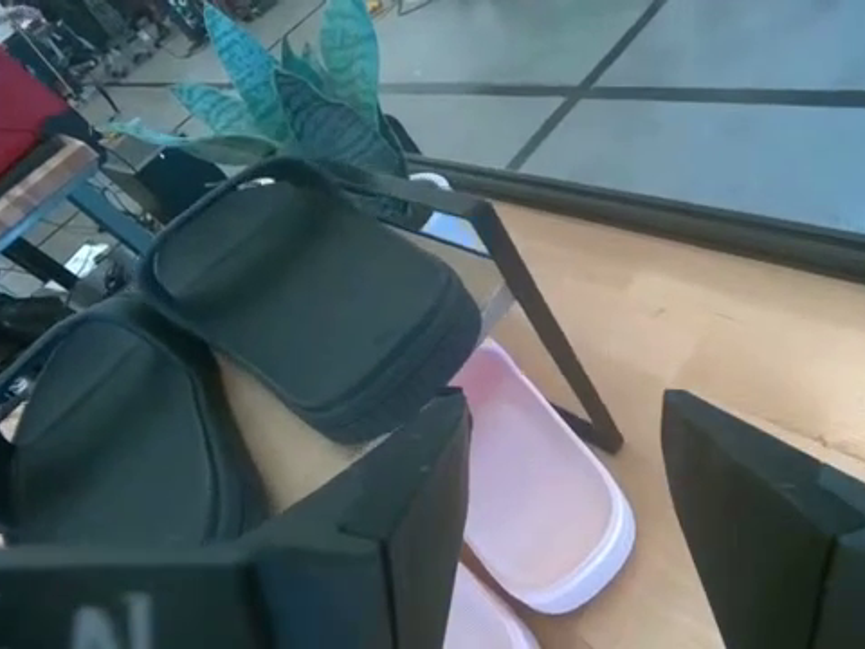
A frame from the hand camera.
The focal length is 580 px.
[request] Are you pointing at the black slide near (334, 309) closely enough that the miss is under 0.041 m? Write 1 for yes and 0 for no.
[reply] 0
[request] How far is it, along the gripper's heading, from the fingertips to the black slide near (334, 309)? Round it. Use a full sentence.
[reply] The gripper's remaining advance to be level with the black slide near (334, 309) is 0.11 m.
